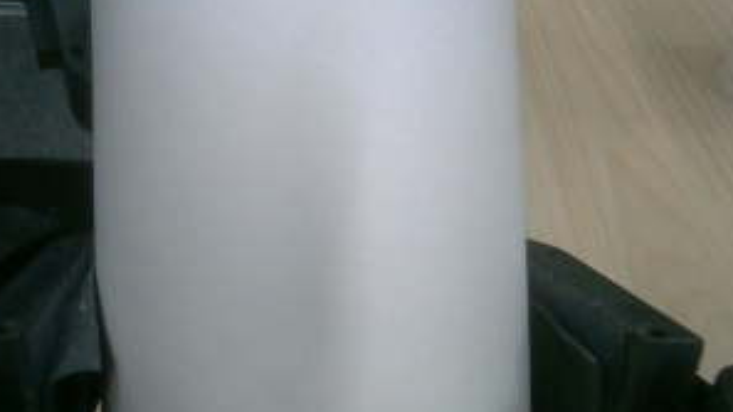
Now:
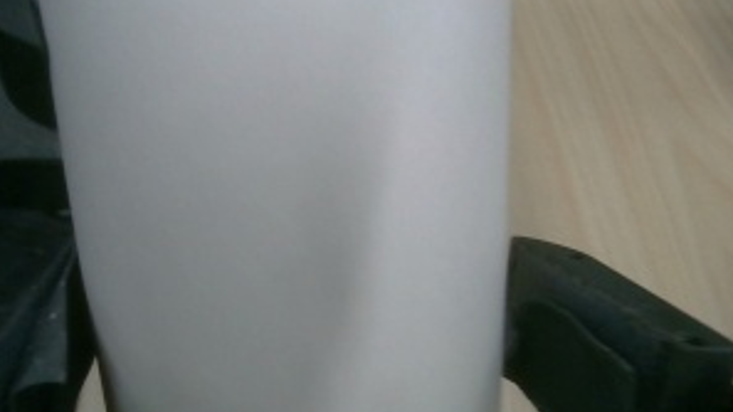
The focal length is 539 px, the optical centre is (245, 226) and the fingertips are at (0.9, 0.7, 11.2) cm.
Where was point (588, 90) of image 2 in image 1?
[536, 104]
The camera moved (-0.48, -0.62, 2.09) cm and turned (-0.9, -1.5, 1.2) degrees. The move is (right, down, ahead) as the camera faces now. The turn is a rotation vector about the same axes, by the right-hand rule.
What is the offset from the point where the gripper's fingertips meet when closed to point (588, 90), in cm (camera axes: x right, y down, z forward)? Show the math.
Match in image 1: (536, 104)
Lens distortion: small
With the camera's turn undone = (536, 104) rotated by (0.9, 1.5, -1.2) degrees = (553, 87)
Parallax in x = 553 - 588 = -35 px
Pixels from centre = 553 - 245 = 308 px
Depth = (focal length × move right - pixels from centre × move ahead) / parallax = (539 × (-0.48) - 308 × 2.09) / (-35) = (-258.72 - 643.72) / (-35) = -902.44 / (-35) = 25.8 cm
Right of the camera ≈ 16.6 cm
Down from the camera ≈ -6.6 cm
Offset = (right, down, depth) - fingertips = (16.6, -6.6, 25.8) - (0.9, 0.7, 11.2) = (15.7, -7.3, 14.6) cm
Would closing now pinch that exact spot? no
